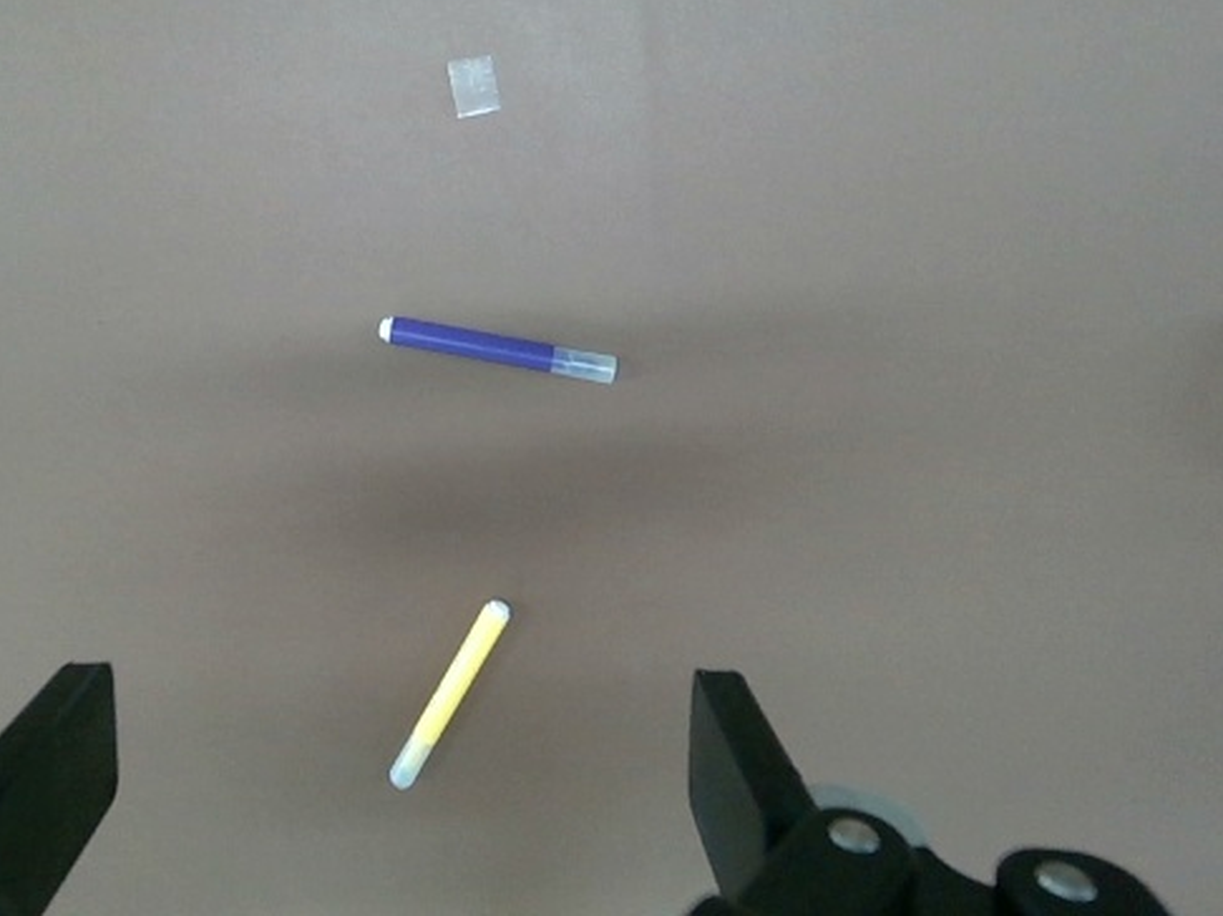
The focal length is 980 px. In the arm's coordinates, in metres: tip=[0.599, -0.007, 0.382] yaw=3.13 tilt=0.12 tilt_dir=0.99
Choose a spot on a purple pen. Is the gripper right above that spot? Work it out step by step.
Purple pen: pixel (446, 338)
Going straight down, the gripper lands at: (494, 304)
Offset right in the picture ≈ -0.027 m
Offset up in the picture ≈ -0.019 m
Picture right, in the arm's axes = (cos(yaw), sin(yaw)) = (cos(3.13), sin(3.13)) = (-1.000, 0.012)
Picture up, in the arm's axes = (-sin(yaw), cos(yaw)) = (-0.012, -1.000)
Move = offset right * picture right + offset up * picture up = -0.027 * (-1.000, 0.012) + (-0.019) * (-0.012, -1.000) = (0.027, 0.019) m
Goal = tip + move = (0.599, -0.007) + (0.027, 0.019) = (0.626, 0.012) m
Distance to move = sqrt(0.027^2 + 0.019^2) = 0.033 m
Lined up (within 0.02 m)? 0.033 >= 0.02, so no
